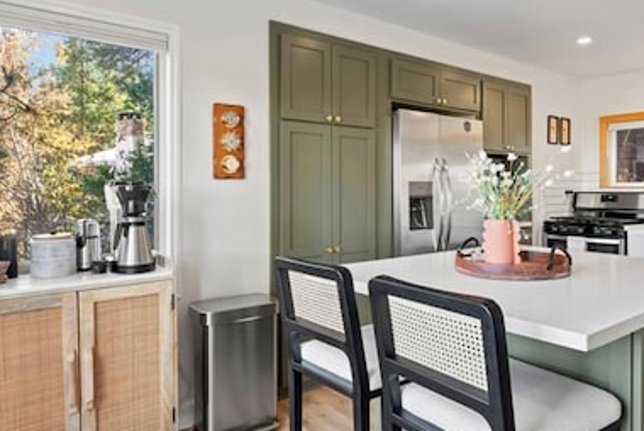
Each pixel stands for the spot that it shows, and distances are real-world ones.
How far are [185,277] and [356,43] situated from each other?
190cm

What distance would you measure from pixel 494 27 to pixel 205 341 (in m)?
2.90

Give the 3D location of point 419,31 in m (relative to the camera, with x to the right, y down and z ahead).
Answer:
(0.77, -1.43, 3.77)

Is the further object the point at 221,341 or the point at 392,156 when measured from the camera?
the point at 392,156

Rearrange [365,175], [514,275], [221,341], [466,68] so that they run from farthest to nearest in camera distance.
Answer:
[466,68]
[365,175]
[221,341]
[514,275]

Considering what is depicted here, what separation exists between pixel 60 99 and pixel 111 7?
0.51 metres

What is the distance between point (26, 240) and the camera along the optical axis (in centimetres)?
259

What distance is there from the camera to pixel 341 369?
1701 mm

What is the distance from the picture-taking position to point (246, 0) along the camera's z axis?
301cm

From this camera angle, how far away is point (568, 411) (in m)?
1.24

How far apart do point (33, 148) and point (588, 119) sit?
16.6 feet

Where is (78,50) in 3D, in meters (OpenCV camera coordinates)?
(-1.17, -0.82, 2.67)

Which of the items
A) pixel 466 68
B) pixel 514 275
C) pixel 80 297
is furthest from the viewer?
pixel 466 68

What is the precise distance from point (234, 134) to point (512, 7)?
197 cm

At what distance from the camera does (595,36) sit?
11.9ft

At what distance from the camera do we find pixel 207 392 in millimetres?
2661

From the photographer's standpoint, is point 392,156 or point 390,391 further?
point 392,156

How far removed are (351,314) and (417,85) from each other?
2711 mm

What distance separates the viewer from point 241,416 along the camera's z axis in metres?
2.73

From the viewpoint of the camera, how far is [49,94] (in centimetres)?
264

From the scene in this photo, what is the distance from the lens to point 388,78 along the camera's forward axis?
3634mm

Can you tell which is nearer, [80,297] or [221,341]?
[80,297]

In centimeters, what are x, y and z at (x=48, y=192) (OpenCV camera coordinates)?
(-128, -12, 265)
